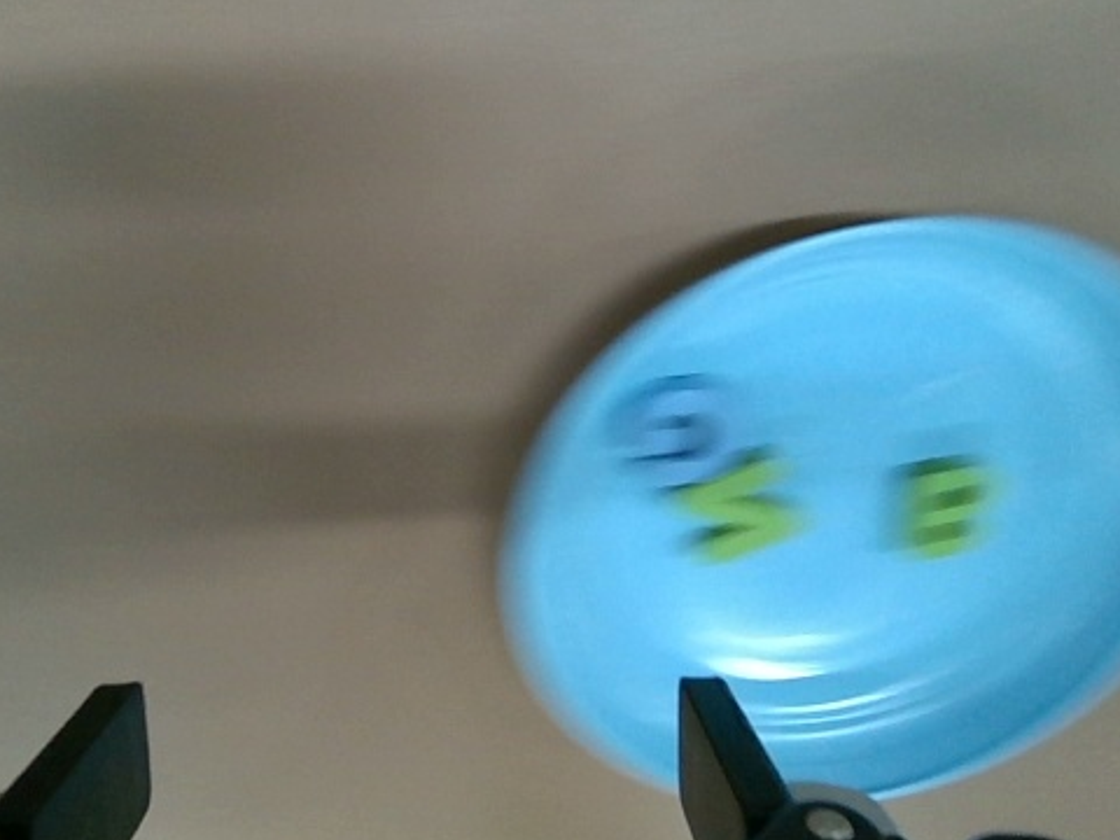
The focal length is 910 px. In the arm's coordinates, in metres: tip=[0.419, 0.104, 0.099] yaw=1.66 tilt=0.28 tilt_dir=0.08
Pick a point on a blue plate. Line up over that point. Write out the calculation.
Blue plate: at (878, 481)
Going straight down, the gripper lands at: (431, 430)
Gap right in the picture ≈ 0.135 m
Gap up in the picture ≈ -0.020 m
Picture right, in the arm's axes = (cos(yaw), sin(yaw)) = (cos(1.66), sin(1.66)) = (-0.089, 0.996)
Picture up, in the arm's axes = (-sin(yaw), cos(yaw)) = (-0.996, -0.089)
Move = gap right × picture right + gap up × picture up = 0.135 × (-0.089, 0.996) + (-0.020) × (-0.996, -0.089) = (0.008, 0.136) m
Goal = tip + move = (0.419, 0.104) + (0.008, 0.136) = (0.427, 0.240) m
Distance to move = √(0.008² + 0.136²) = 0.136 m
Lined up to begin with (within 0.02 m)? 0.136 ≥ 0.02, so no
